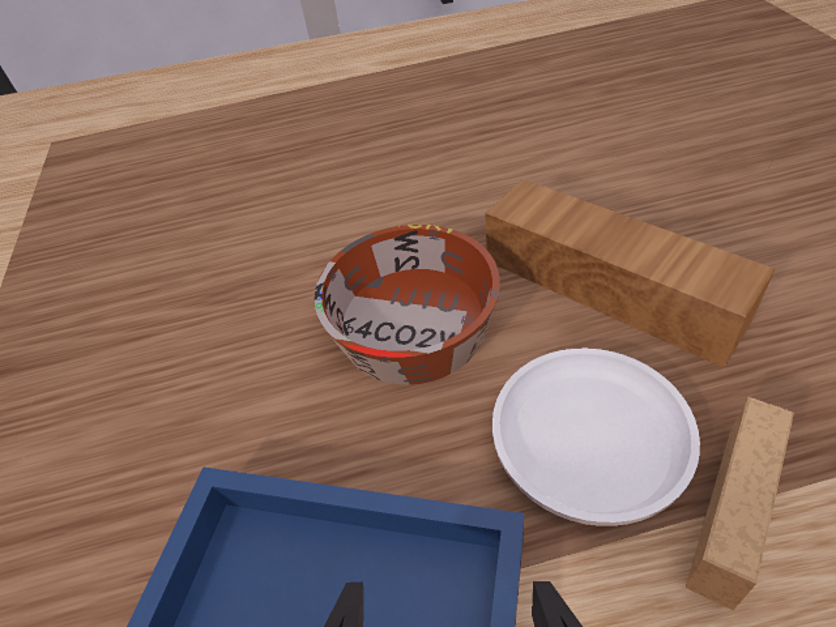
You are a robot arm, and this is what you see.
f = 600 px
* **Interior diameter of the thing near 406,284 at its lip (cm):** 7.9 cm
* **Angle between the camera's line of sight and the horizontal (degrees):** 47°
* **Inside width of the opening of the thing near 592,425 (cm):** 7.2 cm
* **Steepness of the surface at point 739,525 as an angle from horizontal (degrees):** 0°
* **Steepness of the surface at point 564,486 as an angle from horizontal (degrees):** 0°
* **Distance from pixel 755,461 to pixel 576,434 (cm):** 6.5 cm
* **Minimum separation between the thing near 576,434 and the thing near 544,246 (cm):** 2.6 cm
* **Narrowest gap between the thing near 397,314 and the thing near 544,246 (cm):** 1.5 cm
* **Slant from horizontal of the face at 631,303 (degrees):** 90°
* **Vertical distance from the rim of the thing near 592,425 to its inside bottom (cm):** 1.0 cm
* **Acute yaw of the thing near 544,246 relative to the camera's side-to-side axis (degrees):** 40°
